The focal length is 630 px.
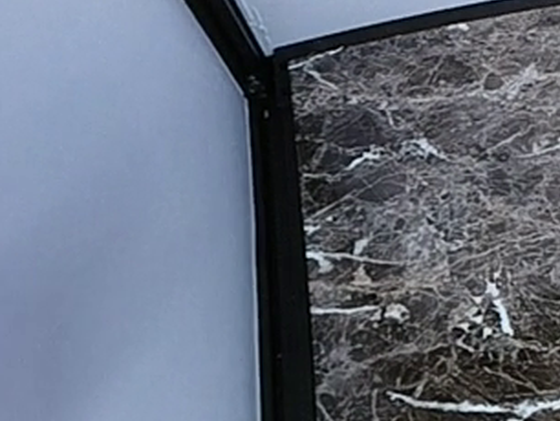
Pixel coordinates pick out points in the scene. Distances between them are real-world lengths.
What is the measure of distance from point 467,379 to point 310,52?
1.030 ft

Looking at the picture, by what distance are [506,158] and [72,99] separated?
1.010 ft

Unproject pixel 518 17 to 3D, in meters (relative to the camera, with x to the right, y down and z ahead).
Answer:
(0.206, -0.164, 0.496)

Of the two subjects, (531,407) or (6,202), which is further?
(531,407)

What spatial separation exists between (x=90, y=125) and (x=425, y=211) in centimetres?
24.7

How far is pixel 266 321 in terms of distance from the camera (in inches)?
19.71

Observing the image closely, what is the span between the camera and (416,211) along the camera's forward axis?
0.45 meters

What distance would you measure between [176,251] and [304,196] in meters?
0.13

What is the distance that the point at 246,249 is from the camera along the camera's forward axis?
0.52 metres

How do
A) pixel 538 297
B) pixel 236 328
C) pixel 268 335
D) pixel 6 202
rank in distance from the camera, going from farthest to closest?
pixel 268 335 → pixel 236 328 → pixel 538 297 → pixel 6 202

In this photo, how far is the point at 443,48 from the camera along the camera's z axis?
505 millimetres

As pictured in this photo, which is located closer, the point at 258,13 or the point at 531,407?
the point at 531,407

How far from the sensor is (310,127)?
0.51 meters

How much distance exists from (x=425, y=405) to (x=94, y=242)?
0.23 meters

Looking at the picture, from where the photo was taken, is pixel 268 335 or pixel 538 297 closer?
pixel 538 297

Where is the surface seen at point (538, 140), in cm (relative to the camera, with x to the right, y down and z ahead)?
(19.5, -5.4, 44.5)

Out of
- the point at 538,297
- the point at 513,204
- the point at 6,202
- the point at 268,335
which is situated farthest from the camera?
the point at 268,335

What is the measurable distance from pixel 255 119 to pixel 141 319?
0.30 meters

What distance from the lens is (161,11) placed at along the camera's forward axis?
0.44m

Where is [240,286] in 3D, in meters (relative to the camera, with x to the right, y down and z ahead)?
(-0.030, 0.059, 0.486)

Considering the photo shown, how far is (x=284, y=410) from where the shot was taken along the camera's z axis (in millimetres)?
439

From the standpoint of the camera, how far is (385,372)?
407 millimetres

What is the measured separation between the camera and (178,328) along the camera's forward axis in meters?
0.37
